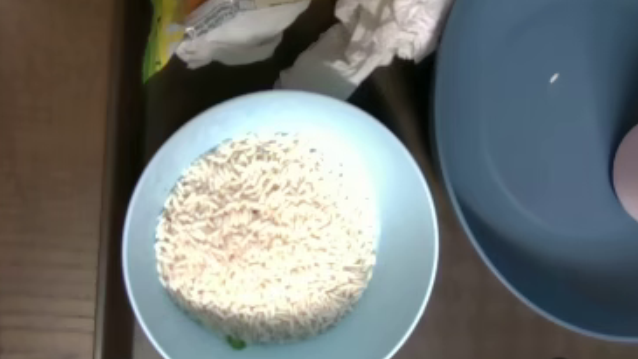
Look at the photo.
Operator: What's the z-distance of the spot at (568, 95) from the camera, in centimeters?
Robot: Roughly 28 centimeters.
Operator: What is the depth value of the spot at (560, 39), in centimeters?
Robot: It's 28 centimeters away.
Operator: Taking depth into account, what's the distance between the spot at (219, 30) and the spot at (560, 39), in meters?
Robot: Close to 0.17 meters.
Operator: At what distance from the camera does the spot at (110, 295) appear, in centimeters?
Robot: Estimated at 25 centimeters.
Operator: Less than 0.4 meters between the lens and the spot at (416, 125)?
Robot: yes
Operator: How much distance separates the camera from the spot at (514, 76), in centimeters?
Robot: Approximately 28 centimeters.
